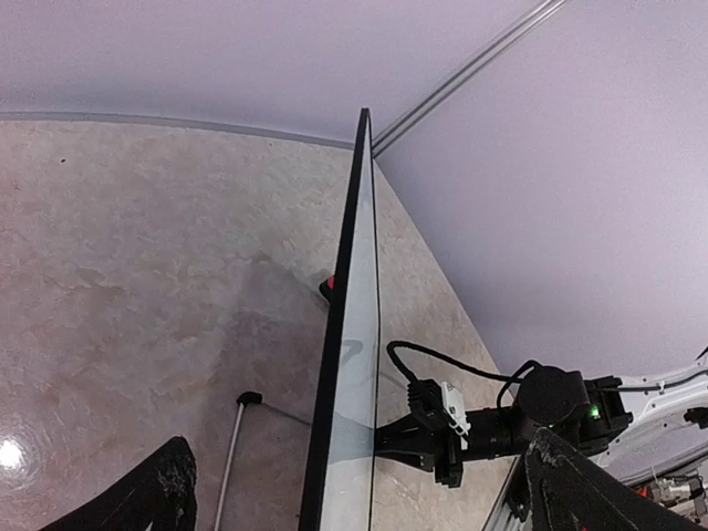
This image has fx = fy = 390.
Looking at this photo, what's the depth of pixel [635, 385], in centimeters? roughly 35 centimeters
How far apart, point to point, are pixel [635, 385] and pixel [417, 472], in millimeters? roughly 288 millimeters
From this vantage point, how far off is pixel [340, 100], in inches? roughly 27 inches
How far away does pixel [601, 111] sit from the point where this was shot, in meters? roughly 0.64 meters
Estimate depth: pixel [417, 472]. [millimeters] roughly 449 millimeters
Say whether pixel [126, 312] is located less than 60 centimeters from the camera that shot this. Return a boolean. true
